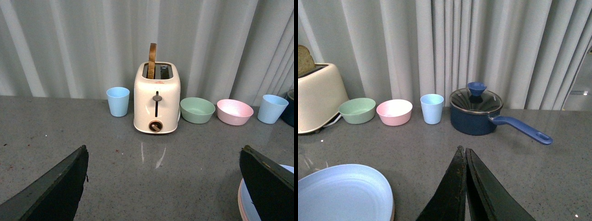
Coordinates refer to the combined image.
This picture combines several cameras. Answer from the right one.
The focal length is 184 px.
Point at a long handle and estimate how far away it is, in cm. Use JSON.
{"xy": [525, 129], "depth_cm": 43.7}
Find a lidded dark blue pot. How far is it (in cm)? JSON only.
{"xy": [476, 112], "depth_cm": 51.2}
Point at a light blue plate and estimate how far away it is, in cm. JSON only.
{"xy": [341, 193], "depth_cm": 36.4}
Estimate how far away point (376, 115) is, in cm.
64.4
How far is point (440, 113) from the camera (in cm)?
59.9
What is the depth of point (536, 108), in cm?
71.0
